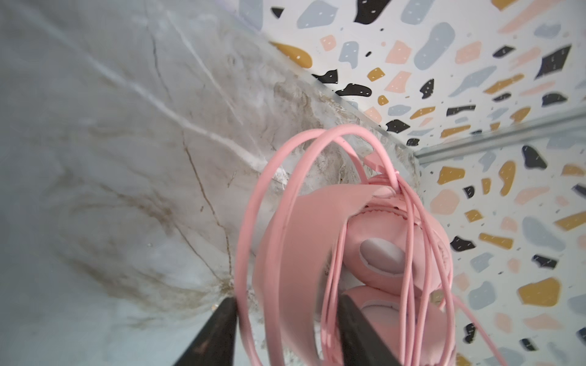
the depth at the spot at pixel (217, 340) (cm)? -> 6.5 centimeters.
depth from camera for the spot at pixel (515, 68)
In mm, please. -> 294 millimeters.
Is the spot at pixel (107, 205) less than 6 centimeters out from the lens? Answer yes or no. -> No.
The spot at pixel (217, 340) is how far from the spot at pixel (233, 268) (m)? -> 0.088 meters.
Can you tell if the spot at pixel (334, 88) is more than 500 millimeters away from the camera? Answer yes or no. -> No.
